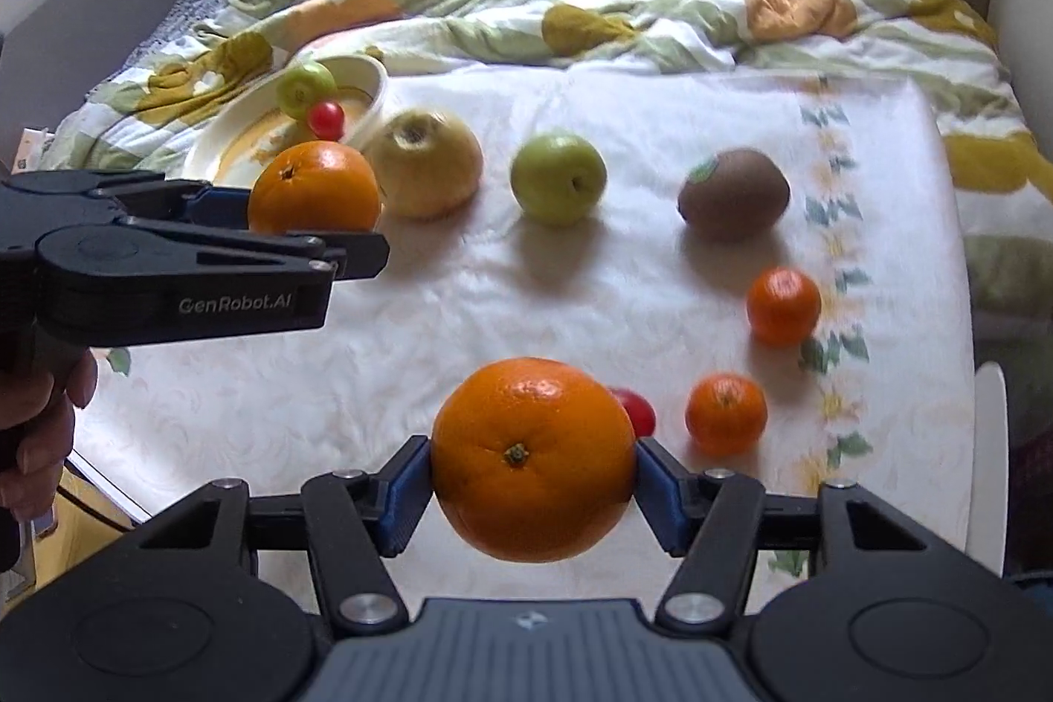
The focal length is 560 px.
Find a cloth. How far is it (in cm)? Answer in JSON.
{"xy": [619, 297], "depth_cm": 28.3}
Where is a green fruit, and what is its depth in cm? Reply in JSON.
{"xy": [558, 173], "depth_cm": 28.7}
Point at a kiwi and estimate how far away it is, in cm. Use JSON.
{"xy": [735, 193], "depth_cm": 26.5}
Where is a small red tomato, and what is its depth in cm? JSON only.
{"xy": [326, 116], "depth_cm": 39.4}
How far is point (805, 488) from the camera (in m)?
0.209
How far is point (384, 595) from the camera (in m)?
0.061
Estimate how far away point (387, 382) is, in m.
0.279
